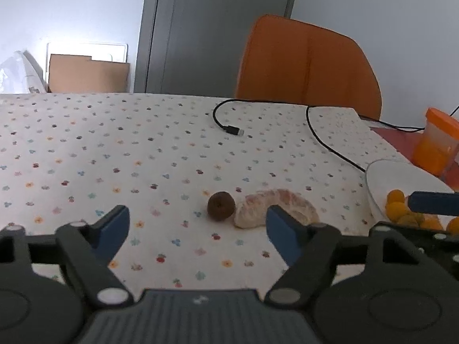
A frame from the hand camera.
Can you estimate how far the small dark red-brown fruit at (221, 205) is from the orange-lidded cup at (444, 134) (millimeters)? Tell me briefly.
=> approx 457 mm
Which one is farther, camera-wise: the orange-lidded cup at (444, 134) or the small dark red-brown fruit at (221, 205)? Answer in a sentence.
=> The orange-lidded cup is deeper.
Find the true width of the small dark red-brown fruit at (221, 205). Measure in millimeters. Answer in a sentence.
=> It measures about 26 mm.
